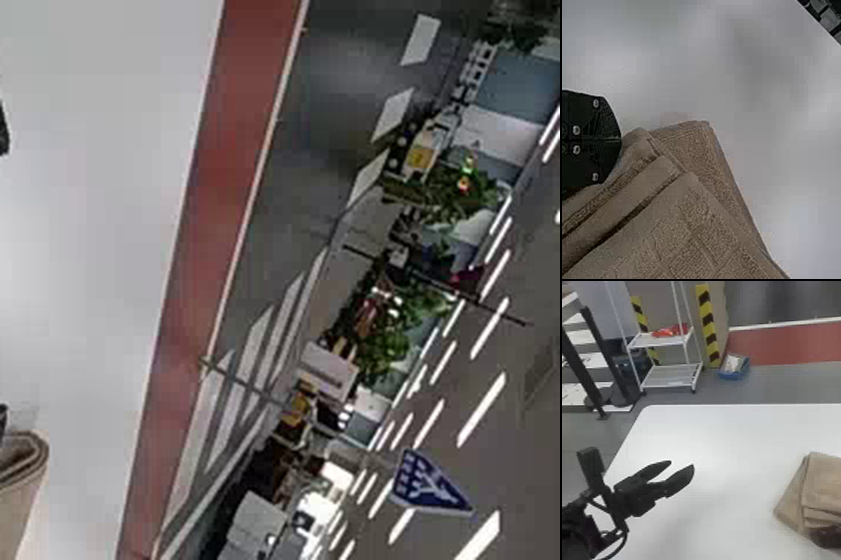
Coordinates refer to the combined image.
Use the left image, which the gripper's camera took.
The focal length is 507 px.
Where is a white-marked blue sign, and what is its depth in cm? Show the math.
Pixel: (414, 481)
Edge pixels: (395, 474), (466, 497)
Span in pixels = √((466 − 395)² + (497 − 474)²) = 75 px
True span ≈ 47.8 cm
Depth = focal length × true span / span in pixels = 507 × 47.8 / 75 = 323.1 cm
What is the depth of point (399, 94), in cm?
649.2
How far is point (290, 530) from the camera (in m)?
9.854
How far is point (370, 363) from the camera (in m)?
10.464
